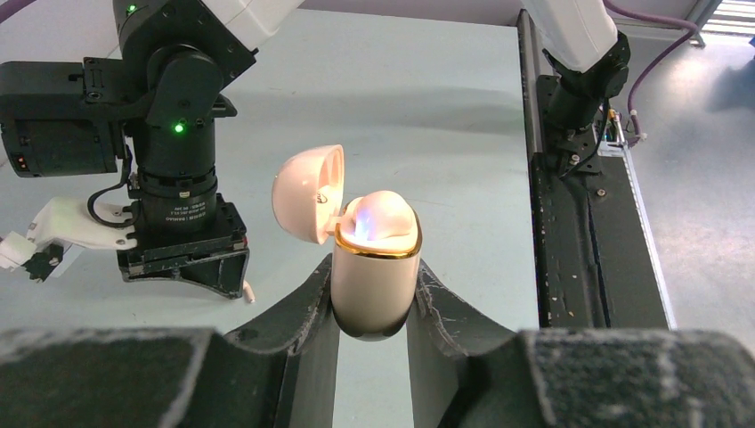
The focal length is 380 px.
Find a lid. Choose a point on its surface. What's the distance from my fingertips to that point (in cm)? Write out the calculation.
Where the fingertips would meet: at (375, 263), depth: about 14.9 cm
Lid: at (307, 185), depth: about 8.9 cm
Forward = object depth - fingertip depth = 8.9 - 14.9 = -6.0 cm
Right of the fingertips: about -1.5 cm
Down from the fingertips: about -2.6 cm
Straight-line distance = sqrt(forward^2 + right^2 + down^2) = sqrt((-6.0)^2 + (-1.5)^2 + (-2.6)^2) = 6.7 cm
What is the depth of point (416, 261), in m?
0.097
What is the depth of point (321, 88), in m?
0.607
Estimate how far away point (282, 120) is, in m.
0.566
